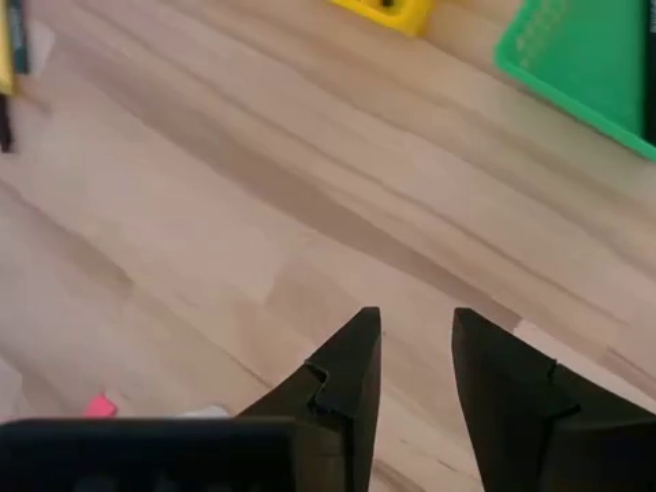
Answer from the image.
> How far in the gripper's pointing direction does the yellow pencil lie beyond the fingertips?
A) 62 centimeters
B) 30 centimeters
B
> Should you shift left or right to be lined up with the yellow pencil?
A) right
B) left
B
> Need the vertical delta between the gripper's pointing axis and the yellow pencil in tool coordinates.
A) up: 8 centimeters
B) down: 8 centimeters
A
